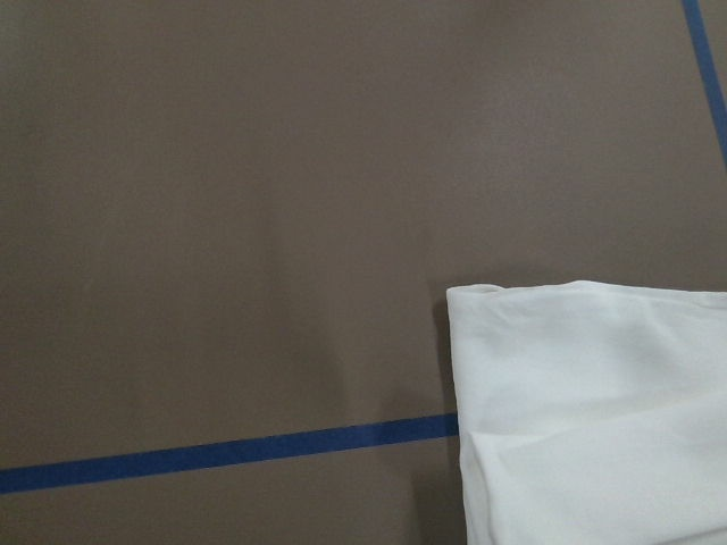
Query: For this image, determine the depth of pixel column 200, row 400.
Result: I'd estimate 0.234 meters.
Query: How far from the camera would you say pixel column 261, row 489 is?
Result: 0.228 meters from the camera.
Query: What is the distance between the camera and pixel column 207, row 115?
Result: Looks like 0.262 meters.
Query: distance camera pixel column 336, row 375
Result: The depth is 0.240 meters.
Query: What depth does the camera see pixel column 400, row 293 at?
Result: Roughly 0.251 meters.
